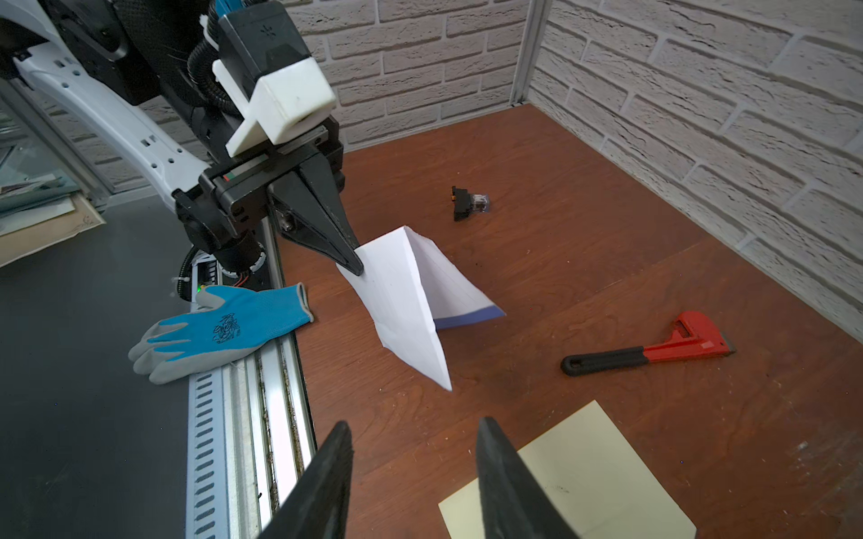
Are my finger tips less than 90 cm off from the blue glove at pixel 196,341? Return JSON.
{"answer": true}

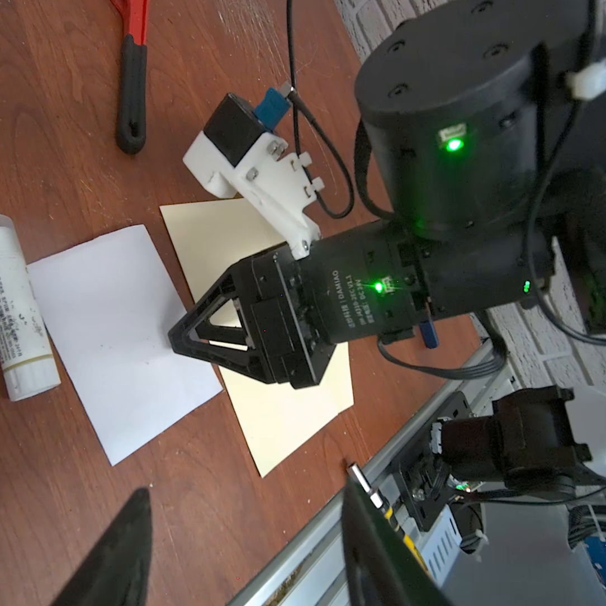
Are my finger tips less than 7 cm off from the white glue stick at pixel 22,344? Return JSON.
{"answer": false}

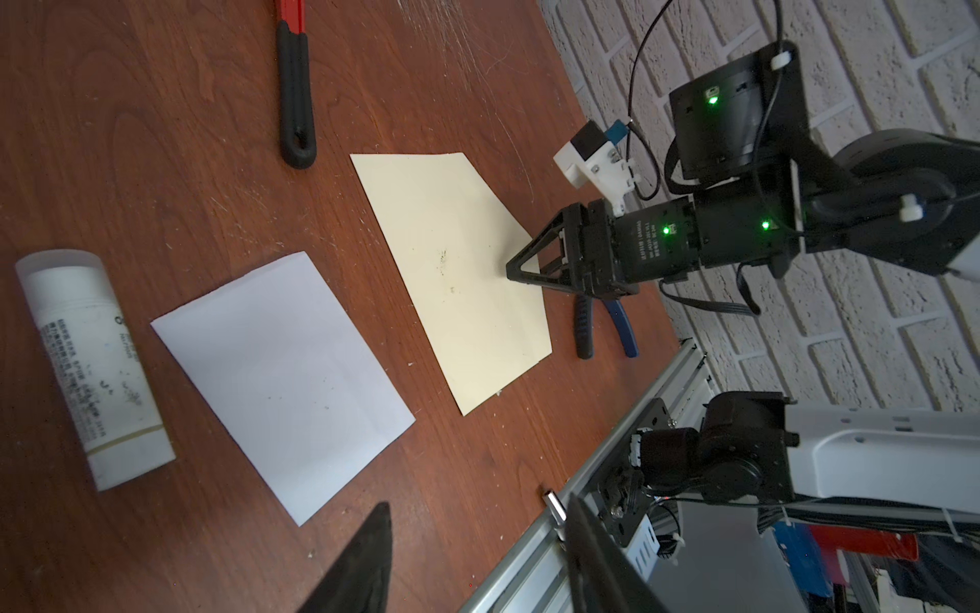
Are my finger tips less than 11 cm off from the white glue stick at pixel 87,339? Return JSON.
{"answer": false}

